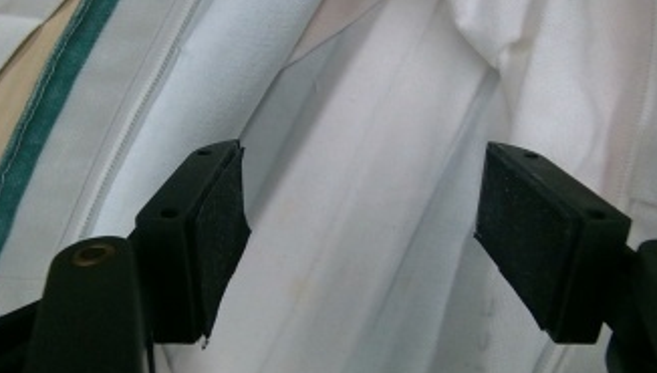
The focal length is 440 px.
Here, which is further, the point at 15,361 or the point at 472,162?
the point at 472,162

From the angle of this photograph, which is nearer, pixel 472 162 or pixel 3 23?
pixel 472 162

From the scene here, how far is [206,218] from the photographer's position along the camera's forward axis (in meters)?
0.083

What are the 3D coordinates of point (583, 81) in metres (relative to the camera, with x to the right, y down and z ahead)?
(0.089, -0.036, 0.149)

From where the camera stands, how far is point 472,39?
0.553ft

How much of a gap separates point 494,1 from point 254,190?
125 mm

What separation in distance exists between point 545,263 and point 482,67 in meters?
0.123

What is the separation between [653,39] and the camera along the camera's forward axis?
5.40 inches

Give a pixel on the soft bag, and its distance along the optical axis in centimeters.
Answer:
(391, 134), 19.0 centimeters

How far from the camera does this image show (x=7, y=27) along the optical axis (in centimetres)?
22.0

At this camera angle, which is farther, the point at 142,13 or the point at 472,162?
the point at 472,162

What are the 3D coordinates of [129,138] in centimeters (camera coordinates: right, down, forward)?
(-7.2, -1.8, 15.8)

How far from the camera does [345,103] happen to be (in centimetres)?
19.5

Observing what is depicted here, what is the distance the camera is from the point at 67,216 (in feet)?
0.497

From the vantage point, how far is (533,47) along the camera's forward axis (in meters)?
0.149

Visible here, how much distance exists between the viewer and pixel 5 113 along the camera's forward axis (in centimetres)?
22.5

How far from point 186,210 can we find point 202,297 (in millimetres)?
16
